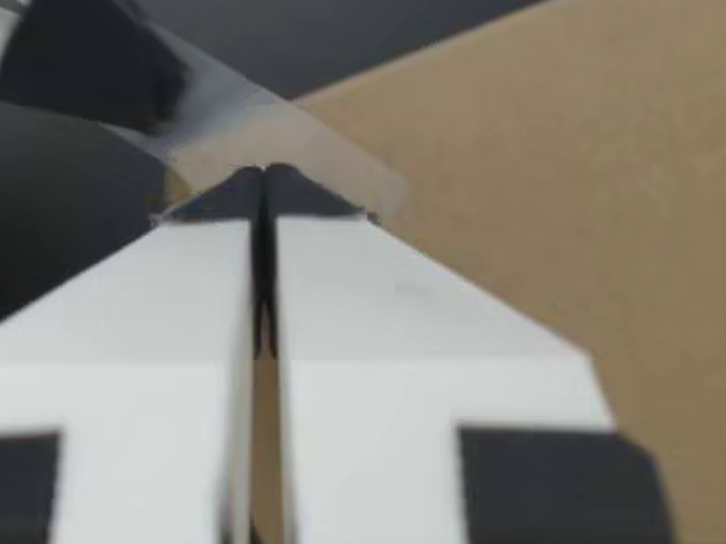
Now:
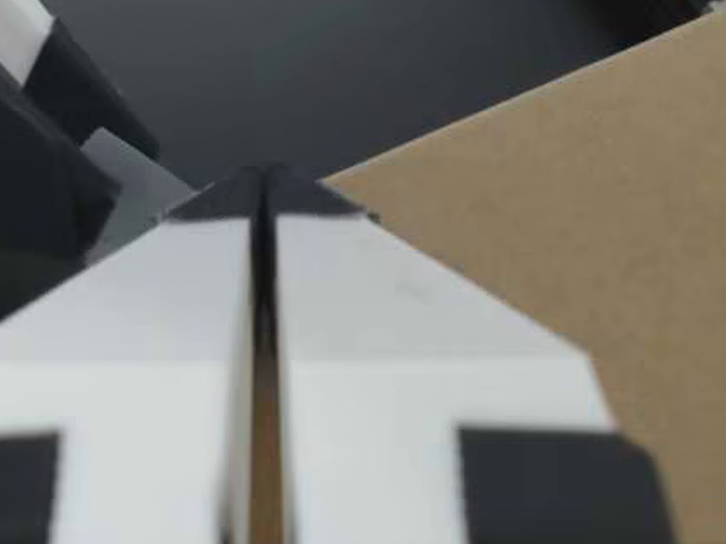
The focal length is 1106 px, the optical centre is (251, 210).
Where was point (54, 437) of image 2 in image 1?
on the gripper
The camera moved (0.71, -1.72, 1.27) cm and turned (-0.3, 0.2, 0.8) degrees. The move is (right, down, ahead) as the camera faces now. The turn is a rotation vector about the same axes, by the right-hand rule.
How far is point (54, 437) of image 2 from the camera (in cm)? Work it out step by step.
Match in image 1: it moves with the camera, so can't triangulate
Depth by eye ≈ 6.3 cm
